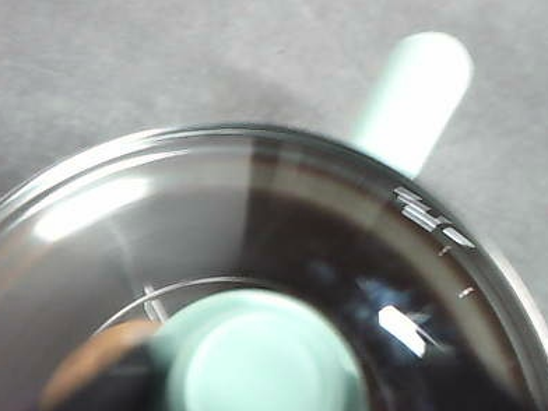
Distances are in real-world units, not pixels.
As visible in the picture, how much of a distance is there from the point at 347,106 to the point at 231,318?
263 millimetres

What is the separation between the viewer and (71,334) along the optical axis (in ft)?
0.545

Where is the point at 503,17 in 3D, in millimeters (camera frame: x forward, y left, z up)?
(404, -147, 121)

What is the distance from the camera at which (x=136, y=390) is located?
10.4 centimetres

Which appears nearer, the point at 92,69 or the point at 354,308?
the point at 354,308

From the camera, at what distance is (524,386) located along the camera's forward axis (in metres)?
0.159

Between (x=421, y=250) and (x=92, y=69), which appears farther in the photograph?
(x=92, y=69)

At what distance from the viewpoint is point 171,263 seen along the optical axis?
18.3cm

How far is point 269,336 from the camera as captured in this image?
112mm

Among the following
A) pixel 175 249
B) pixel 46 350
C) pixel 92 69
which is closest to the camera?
pixel 46 350

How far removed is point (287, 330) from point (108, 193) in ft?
0.246

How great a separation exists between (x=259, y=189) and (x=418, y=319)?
0.058 metres

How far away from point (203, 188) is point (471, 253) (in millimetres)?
77

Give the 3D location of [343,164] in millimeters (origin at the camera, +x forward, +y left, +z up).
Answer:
(182, -20, 12)

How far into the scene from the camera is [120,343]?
0.153 metres

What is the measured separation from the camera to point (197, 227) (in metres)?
0.182

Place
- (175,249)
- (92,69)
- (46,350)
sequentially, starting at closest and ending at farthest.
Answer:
(46,350) → (175,249) → (92,69)

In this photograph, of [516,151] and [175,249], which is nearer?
[175,249]

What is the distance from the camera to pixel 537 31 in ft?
1.320

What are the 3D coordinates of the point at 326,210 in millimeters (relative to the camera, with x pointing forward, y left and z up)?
(185, -15, -1)

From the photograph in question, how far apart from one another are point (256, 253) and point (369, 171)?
0.042 m

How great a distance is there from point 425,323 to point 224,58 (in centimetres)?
23.1

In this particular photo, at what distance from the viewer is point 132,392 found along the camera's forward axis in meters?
0.102
